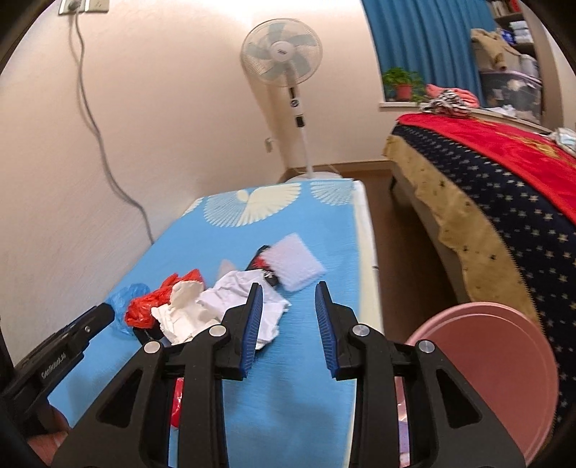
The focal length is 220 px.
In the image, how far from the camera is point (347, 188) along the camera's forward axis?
46.0 centimetres

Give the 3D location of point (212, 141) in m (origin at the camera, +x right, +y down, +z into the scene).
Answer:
(-0.277, -0.350, 0.733)

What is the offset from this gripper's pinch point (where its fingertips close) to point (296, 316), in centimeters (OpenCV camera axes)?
(0.8, 5.5, 11.1)

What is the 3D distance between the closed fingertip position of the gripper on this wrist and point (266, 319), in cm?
8.6

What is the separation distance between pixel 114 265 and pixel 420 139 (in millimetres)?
917

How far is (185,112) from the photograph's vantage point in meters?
0.571

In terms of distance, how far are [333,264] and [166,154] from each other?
51.9 cm

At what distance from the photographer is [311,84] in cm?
120.7

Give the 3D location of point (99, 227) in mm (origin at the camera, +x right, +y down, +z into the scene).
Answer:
(-376, -18, 323)

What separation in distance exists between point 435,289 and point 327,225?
53.5cm

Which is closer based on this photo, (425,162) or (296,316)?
(296,316)

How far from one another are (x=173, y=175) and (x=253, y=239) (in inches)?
13.39

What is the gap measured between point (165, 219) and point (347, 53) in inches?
57.14

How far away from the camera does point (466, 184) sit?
0.333 m

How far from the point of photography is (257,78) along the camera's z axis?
3.590 feet

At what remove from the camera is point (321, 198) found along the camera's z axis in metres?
0.465

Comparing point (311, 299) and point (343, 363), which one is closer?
point (343, 363)

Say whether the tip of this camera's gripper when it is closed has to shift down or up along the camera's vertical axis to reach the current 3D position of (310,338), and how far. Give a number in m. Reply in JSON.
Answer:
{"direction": "down", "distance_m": 0.068}

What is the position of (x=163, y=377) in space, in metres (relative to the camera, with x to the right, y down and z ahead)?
(-0.046, 0.053, 0.060)

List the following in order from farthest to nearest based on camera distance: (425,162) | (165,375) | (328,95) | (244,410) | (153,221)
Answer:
1. (328,95)
2. (425,162)
3. (153,221)
4. (244,410)
5. (165,375)

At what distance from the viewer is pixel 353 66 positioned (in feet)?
3.580

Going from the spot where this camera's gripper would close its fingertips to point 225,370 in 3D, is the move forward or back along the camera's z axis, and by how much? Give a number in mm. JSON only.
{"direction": "back", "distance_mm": 64}

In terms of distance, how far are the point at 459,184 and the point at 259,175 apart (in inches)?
38.41

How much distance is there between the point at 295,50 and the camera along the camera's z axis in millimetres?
861

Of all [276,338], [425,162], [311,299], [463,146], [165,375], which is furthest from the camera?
[425,162]

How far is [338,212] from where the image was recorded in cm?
39.5
